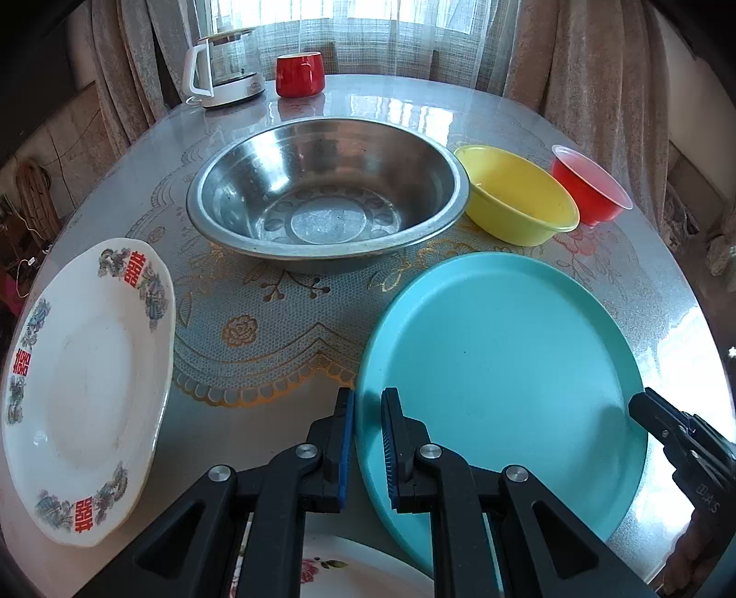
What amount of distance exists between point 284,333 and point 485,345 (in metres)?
0.112

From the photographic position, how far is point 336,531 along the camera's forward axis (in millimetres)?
101

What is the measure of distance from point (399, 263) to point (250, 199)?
0.386ft

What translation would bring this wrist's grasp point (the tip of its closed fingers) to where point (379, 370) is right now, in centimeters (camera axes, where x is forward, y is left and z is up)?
(0.2, -0.7, 1.1)

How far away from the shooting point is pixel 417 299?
0.154m

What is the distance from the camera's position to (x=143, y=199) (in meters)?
0.219

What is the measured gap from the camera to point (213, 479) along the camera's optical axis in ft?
0.200

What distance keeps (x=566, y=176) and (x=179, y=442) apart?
38.3cm

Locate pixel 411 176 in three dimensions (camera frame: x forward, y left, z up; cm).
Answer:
(18.7, -3.3, 10.7)

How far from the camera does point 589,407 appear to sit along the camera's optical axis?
0.435ft

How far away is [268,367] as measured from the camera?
139 mm

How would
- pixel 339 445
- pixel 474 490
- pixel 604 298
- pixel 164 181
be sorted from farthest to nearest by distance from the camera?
pixel 164 181
pixel 604 298
pixel 339 445
pixel 474 490

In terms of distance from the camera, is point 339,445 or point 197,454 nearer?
point 339,445

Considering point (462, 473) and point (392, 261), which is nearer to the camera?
point (462, 473)

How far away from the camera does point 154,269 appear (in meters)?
0.123

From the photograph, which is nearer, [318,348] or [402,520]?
[402,520]

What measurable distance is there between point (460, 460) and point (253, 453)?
0.095m

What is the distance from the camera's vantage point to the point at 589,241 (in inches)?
8.61

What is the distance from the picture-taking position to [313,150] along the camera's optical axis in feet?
0.639

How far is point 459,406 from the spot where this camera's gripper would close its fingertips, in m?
0.048

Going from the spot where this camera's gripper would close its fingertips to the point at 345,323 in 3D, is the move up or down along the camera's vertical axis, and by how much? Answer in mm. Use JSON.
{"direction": "up", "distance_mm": 34}

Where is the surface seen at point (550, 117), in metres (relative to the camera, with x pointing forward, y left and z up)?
(0.605, -0.620, 0.684)

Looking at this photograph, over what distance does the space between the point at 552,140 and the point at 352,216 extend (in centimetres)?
50.8

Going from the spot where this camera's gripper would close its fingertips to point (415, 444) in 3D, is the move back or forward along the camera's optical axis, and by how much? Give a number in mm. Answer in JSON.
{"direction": "back", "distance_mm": 47}

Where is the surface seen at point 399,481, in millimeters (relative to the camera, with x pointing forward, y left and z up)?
(70, -9, -45)

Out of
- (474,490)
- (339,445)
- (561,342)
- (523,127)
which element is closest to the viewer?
(474,490)

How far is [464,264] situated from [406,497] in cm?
14.1
